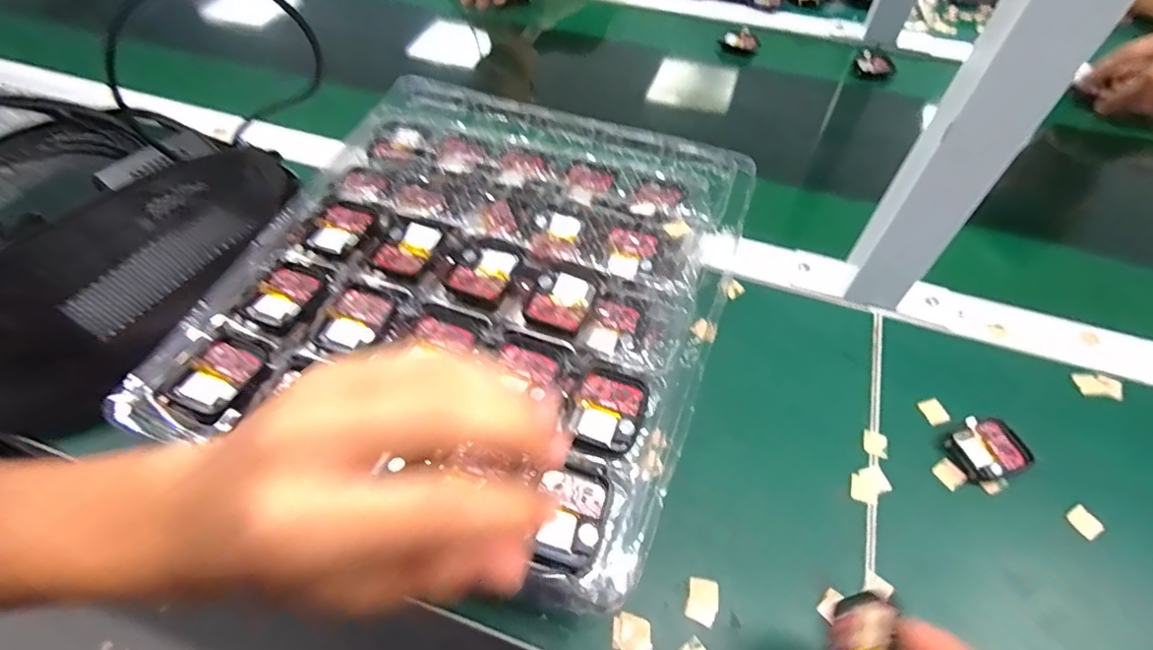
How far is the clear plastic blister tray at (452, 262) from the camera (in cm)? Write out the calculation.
Edge pixels: (109, 396), (641, 572)
Physical size ≈ 33.6 cm
Apparent size = √((641 − 109)² + (572 − 396)²) = 560 px
Focal length ≈ 550 px
Depth = focal length × physical size ÷ apparent size = 550 × 33.6 ÷ 560 = 33.0 cm
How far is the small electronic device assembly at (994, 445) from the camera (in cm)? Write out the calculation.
Edge pixels: (966, 417), (1015, 474)
Physical size ≈ 4.9 cm
Apparent size = √((1015 − 966)² + (474 − 417)²) = 75 px
Depth = focal length × physical size ÷ apparent size = 550 × 4.9 ÷ 75 = 35.9 cm
